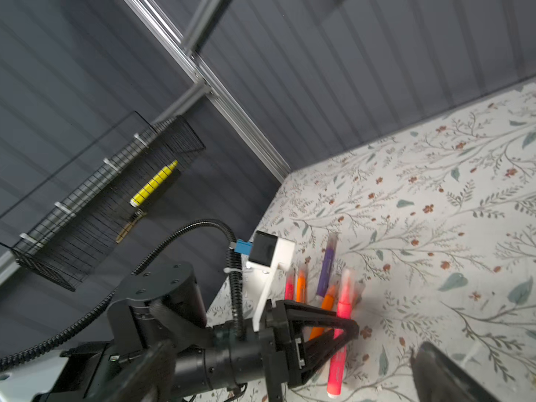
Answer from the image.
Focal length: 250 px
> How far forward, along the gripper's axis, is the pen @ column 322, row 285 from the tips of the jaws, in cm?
25.7
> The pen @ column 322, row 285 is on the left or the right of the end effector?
right
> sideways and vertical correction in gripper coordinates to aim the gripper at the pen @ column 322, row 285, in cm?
right: 4.1; down: 19.0
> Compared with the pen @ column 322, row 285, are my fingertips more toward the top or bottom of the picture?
bottom
